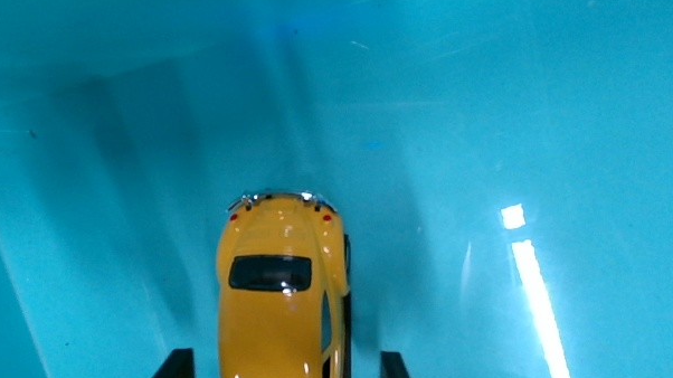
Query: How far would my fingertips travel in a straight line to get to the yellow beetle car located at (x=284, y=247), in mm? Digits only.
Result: 56
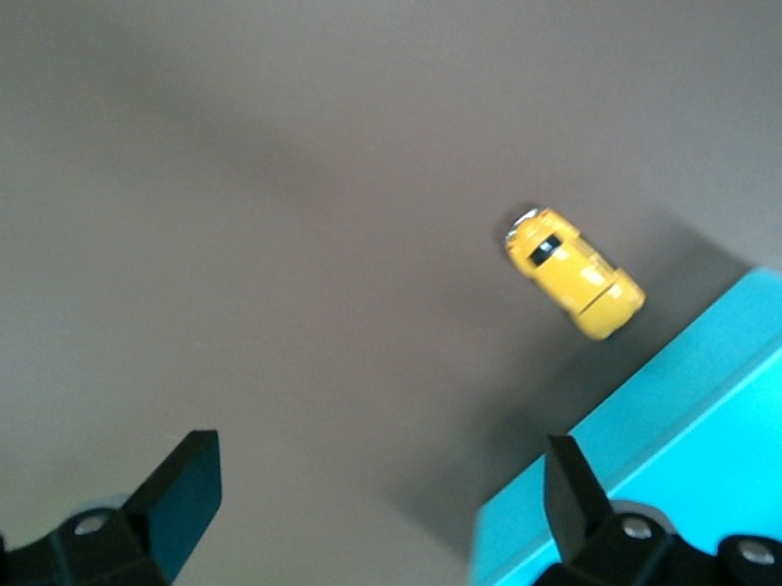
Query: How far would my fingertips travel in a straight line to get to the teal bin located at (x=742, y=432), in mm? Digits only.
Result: 383
